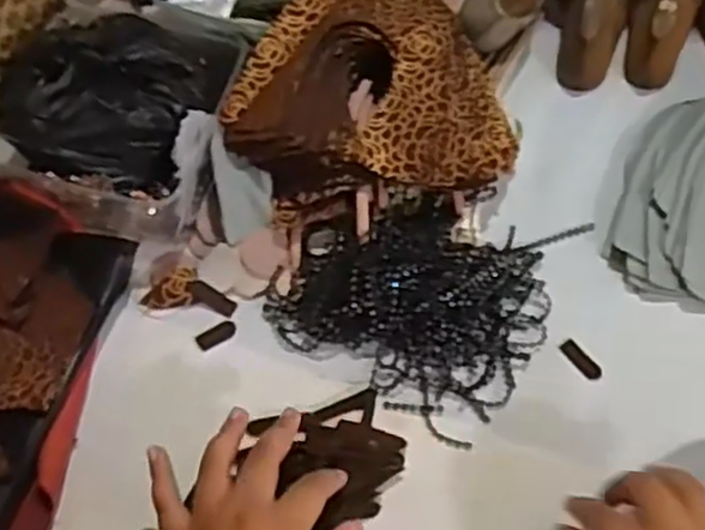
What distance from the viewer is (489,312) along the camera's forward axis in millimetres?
542

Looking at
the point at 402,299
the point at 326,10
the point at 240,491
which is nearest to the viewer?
the point at 240,491

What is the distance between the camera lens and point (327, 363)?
0.537 meters

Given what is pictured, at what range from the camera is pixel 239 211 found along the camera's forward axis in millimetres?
567

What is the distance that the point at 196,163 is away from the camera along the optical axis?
560 millimetres

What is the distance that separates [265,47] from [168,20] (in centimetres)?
8.8

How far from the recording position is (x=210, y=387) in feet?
1.729

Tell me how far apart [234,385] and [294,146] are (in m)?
0.161

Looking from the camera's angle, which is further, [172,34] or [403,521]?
[172,34]

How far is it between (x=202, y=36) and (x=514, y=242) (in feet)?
0.913

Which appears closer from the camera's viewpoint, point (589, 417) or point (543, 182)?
point (589, 417)

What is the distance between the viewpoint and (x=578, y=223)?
0.583 m

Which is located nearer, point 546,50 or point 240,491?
point 240,491

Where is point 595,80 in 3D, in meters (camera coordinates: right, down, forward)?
(0.195, -0.148, 0.653)

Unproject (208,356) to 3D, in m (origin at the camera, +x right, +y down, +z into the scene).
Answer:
(-0.096, 0.061, 0.542)

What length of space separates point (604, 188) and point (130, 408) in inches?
14.49

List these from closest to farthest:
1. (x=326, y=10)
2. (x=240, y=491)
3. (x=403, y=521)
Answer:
(x=240, y=491) < (x=403, y=521) < (x=326, y=10)

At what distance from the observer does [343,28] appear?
581 millimetres

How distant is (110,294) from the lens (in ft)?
1.799

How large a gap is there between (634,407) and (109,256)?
0.355 meters

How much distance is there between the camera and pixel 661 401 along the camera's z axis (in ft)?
1.674

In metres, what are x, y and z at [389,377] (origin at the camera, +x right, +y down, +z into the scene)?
(0.023, 0.072, 0.525)

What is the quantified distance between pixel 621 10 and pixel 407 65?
0.228m
